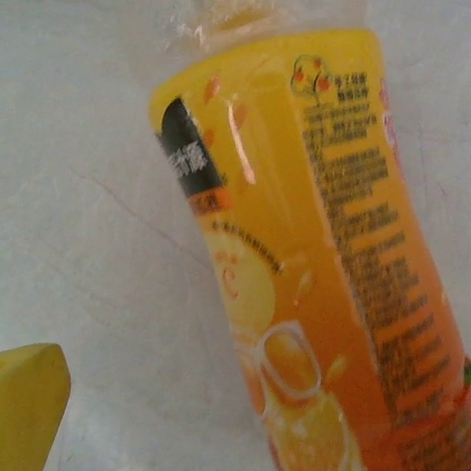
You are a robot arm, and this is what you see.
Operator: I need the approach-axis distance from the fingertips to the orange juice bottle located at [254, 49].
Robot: Estimated 26 mm.
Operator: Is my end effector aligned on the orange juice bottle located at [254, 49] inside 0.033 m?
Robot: Nope.
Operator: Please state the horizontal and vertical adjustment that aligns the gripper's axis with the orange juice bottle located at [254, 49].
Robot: Shift 7 mm to the left and 61 mm up.
